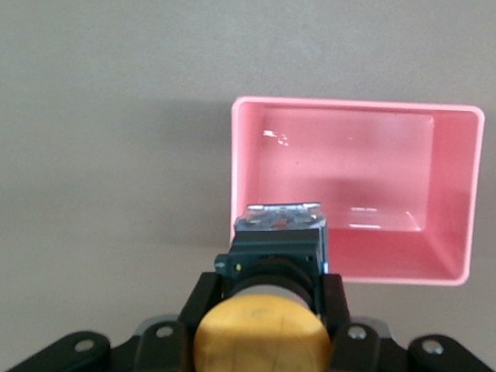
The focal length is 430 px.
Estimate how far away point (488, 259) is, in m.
0.333
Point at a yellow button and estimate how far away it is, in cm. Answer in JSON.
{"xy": [263, 348], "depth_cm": 11.2}
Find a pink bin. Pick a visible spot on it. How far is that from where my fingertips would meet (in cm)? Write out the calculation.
Where the fingertips would meet: pixel (273, 300), depth ≈ 16.4 cm
Pink bin: pixel (449, 198), depth ≈ 28.4 cm
Ahead = object depth - fingertip depth = 28.4 - 16.4 = 12.0 cm
Right of the fingertips ≈ 10.9 cm
Down from the fingertips ≈ -2.4 cm
Straight-line distance = sqrt(ahead^2 + right^2 + down^2) = sqrt(12.0^2 + 10.9^2 + (-2.4)^2) = 16.4 cm
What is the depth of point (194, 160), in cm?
32.5
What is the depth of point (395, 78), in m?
0.314
